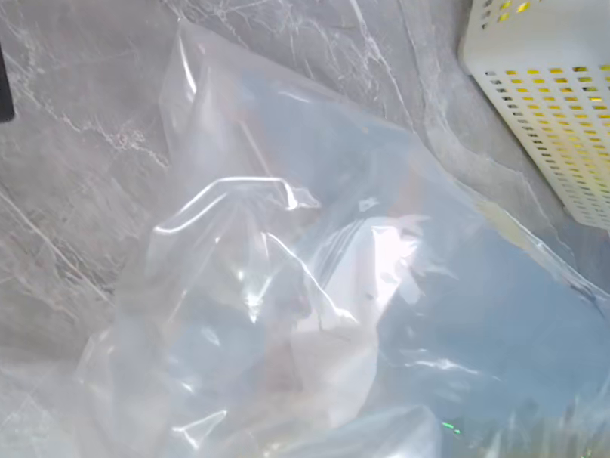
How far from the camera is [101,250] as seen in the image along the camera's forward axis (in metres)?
0.20

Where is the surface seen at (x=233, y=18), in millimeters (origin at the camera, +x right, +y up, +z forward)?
(-37, 101, 261)

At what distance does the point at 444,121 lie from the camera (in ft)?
1.40

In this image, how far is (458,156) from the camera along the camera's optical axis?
0.44 meters

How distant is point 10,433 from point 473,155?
0.40 metres

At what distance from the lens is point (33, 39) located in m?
0.18

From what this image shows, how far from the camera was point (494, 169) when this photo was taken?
49.1 centimetres

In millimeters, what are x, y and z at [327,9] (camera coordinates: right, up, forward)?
(10, 123, 322)

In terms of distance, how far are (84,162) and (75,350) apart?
7.2 cm

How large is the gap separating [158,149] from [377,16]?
0.20 meters

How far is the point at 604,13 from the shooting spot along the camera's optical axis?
0.35 meters

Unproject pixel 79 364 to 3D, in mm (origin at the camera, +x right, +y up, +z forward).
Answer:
(-90, -52, 190)

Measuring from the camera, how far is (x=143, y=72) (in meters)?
0.22

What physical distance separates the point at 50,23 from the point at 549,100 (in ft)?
1.21

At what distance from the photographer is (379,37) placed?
0.36m

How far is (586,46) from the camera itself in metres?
0.38
